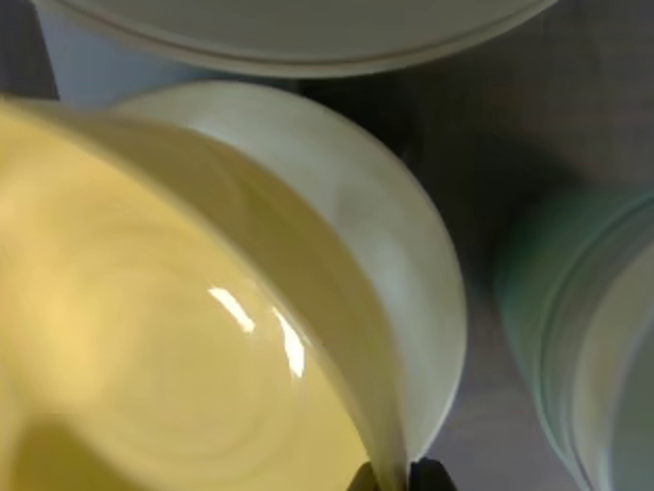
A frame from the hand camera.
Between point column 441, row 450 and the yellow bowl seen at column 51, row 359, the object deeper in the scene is point column 441, row 450.
